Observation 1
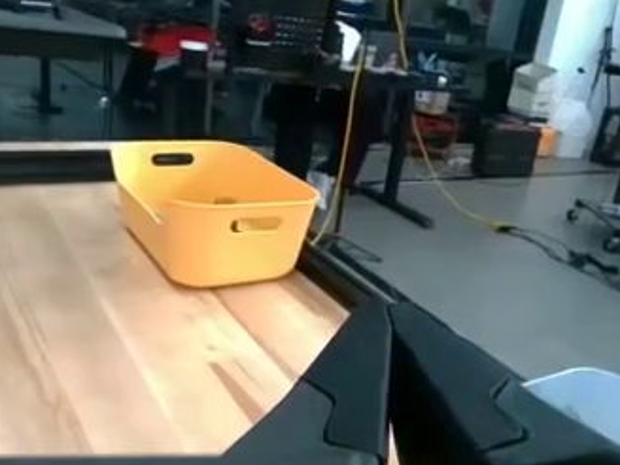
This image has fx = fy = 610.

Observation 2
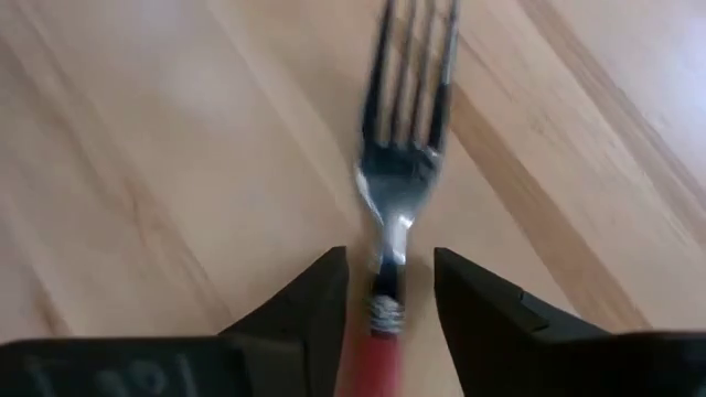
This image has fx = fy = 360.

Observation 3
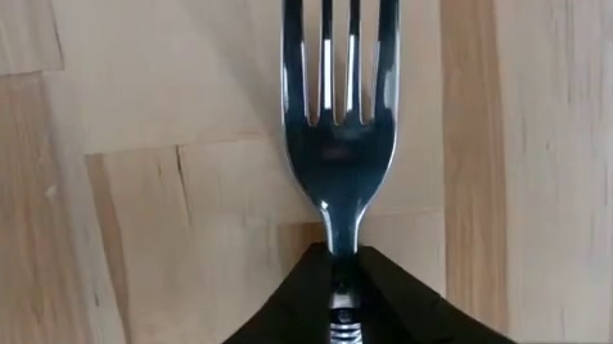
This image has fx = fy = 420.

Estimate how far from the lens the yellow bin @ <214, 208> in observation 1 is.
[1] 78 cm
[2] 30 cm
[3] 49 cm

3

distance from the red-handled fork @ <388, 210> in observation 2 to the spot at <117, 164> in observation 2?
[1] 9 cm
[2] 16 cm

1

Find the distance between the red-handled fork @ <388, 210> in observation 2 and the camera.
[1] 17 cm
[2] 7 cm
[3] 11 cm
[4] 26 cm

3

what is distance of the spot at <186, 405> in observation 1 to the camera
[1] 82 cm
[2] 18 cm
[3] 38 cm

3

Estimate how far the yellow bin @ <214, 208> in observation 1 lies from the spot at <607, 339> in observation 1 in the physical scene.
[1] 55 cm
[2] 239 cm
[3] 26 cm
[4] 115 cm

2

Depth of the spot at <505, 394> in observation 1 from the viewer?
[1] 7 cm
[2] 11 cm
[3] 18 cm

1

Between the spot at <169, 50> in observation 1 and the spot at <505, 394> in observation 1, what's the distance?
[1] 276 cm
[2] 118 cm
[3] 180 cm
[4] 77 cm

1

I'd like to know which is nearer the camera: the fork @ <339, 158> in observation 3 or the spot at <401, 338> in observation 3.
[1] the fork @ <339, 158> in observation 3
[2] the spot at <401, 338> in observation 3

2

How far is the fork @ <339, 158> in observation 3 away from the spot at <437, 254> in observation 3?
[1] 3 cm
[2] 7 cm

1

